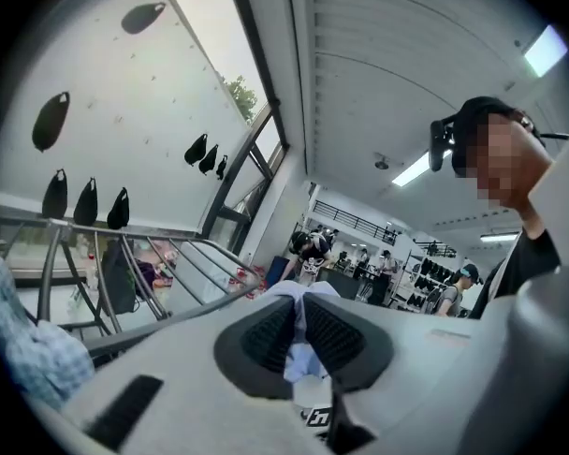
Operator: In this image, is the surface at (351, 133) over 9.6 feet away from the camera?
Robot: No
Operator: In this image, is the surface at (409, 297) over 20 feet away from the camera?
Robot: No
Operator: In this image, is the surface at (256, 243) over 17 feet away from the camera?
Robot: No
